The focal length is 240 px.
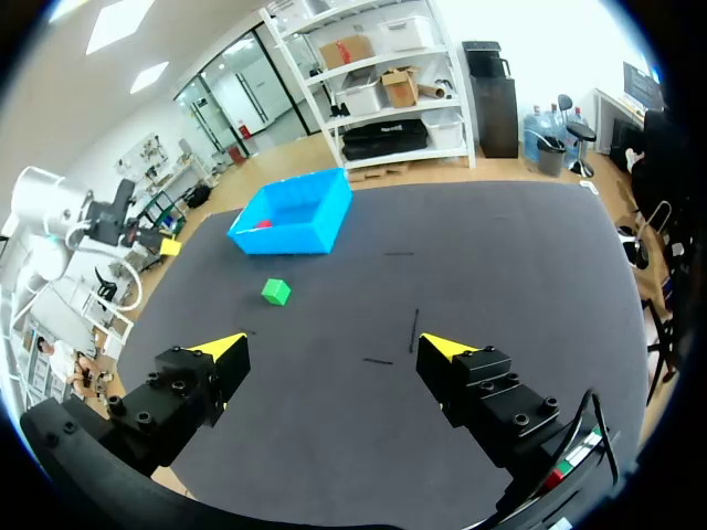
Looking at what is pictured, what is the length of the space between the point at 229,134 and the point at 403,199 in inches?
179.58

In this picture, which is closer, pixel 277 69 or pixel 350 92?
pixel 350 92

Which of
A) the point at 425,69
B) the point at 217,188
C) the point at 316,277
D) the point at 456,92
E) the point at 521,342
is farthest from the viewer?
the point at 217,188

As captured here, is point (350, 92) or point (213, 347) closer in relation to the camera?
point (213, 347)

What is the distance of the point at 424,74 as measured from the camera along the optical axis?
1354mm

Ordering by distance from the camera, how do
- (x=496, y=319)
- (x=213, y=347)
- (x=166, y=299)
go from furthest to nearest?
1. (x=166, y=299)
2. (x=496, y=319)
3. (x=213, y=347)

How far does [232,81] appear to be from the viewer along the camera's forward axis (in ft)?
9.456

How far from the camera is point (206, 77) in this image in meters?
2.809

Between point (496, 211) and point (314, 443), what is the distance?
426 mm

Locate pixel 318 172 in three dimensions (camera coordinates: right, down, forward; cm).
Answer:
(-4.6, -17.3, 45.5)

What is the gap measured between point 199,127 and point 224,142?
756mm

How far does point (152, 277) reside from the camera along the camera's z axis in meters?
2.570

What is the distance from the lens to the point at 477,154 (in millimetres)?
1588

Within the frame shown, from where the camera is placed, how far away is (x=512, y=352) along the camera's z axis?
0.191 meters

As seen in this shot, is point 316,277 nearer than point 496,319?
No

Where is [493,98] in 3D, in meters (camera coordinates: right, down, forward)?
(1.089, -1.139, 1.115)

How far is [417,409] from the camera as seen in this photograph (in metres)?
0.200

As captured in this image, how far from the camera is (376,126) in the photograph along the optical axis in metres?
1.791

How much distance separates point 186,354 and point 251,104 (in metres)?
4.395

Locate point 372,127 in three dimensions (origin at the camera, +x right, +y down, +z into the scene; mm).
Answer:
(274, -1129, 1797)

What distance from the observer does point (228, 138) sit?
12.263 ft

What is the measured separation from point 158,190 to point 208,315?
4.440m

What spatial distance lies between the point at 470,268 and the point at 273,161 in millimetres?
3452
